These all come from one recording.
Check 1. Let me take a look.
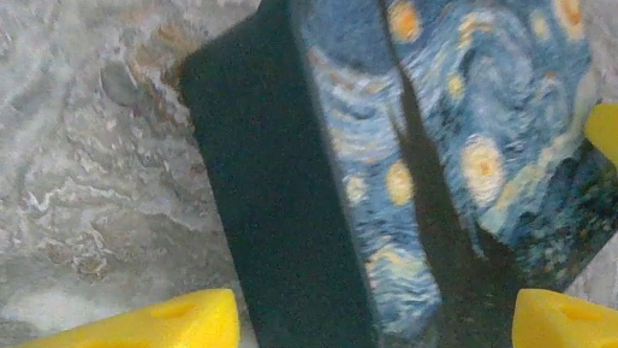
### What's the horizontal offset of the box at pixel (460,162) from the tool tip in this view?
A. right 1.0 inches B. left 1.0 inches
A. right 1.0 inches

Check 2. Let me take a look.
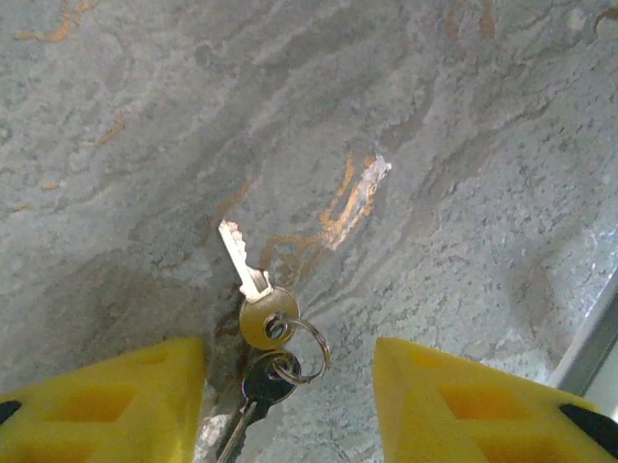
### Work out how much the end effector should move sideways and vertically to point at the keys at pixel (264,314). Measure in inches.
Left 0.2 inches / up 0.3 inches.

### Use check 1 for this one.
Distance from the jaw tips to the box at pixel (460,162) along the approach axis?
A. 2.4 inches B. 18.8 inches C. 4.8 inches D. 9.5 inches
A. 2.4 inches

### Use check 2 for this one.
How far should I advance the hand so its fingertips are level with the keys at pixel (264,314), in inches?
0.3 inches.

